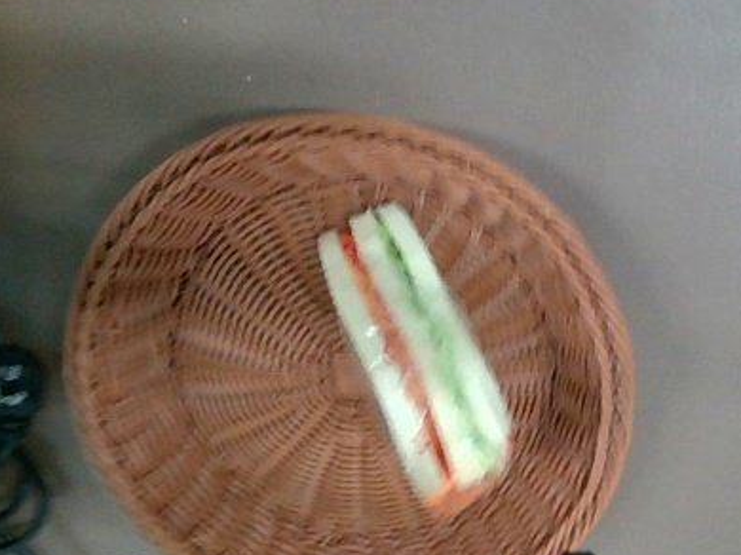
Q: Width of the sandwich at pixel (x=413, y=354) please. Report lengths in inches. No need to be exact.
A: 2 in
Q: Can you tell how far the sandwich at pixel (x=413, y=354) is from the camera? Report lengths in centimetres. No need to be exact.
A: 32 cm
